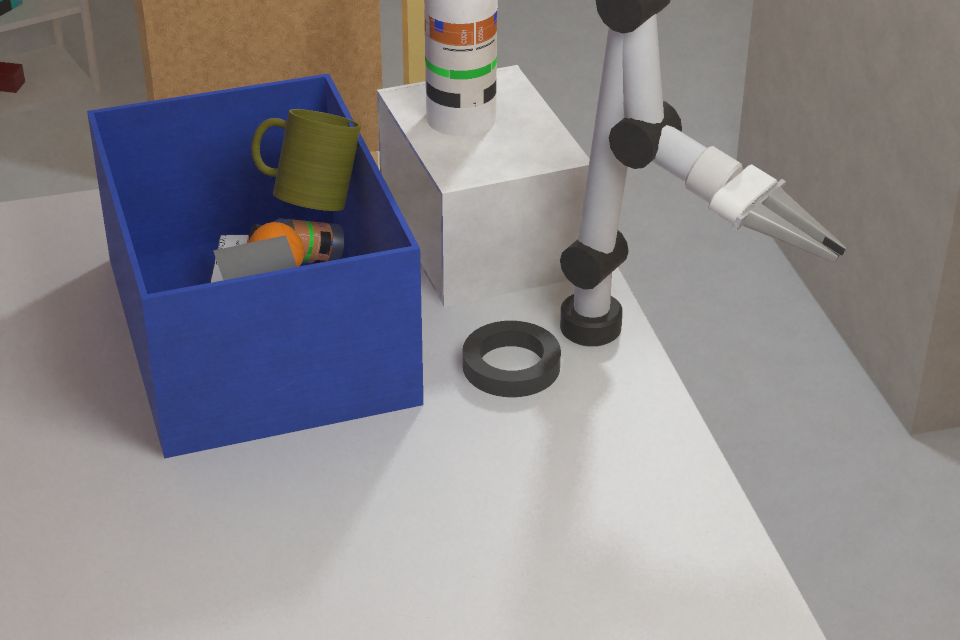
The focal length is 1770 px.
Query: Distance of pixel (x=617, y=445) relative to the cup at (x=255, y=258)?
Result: 0.45 meters
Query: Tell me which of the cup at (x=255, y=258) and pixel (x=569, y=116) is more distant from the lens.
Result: Pixel (x=569, y=116)
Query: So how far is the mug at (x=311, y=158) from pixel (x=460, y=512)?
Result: 0.46 meters
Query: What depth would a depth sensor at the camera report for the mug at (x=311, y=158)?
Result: 2.05 meters
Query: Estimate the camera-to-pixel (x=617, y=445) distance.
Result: 1.98 meters
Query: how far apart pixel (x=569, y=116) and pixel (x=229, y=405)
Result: 2.19 meters
